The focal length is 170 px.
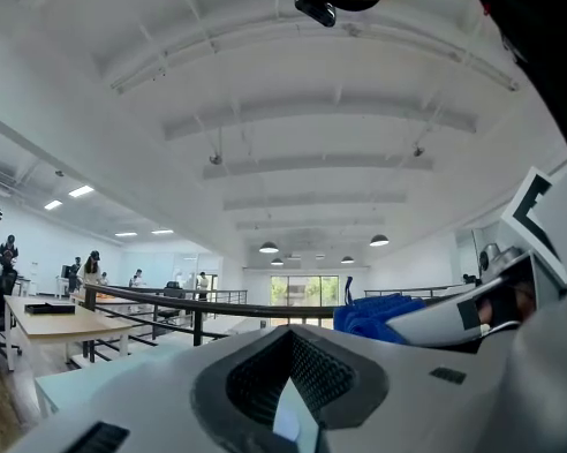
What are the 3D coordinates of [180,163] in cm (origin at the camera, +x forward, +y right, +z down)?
(312.6, -209.4, -138.0)

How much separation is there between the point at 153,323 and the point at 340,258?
7.199m

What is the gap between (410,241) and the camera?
5126mm

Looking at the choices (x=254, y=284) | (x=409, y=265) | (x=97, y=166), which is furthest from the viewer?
(x=254, y=284)

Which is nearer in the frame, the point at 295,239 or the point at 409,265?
the point at 409,265

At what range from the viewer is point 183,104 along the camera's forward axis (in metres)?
2.166

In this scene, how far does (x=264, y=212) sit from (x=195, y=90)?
13.811 ft

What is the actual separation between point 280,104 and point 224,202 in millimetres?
3606

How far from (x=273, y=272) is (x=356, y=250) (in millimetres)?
3708

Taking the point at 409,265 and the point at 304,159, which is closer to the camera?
the point at 304,159

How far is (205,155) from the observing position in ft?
10.999

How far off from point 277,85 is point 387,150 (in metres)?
2.811

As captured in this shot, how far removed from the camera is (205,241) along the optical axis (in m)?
4.269

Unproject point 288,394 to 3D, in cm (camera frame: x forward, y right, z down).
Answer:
(45.9, 4.6, 58.7)

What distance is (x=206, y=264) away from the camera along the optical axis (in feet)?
18.893

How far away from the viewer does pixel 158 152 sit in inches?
99.67

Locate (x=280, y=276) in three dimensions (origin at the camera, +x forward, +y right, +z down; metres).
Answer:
(7.288, -0.089, 2.128)

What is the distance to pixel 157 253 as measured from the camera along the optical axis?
5227mm

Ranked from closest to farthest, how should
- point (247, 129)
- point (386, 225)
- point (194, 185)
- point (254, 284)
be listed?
point (247, 129) → point (194, 185) → point (386, 225) → point (254, 284)

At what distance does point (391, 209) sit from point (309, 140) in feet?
13.392

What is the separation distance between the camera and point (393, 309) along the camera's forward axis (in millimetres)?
141

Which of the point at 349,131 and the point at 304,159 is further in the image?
the point at 304,159

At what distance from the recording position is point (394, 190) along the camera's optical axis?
4971mm
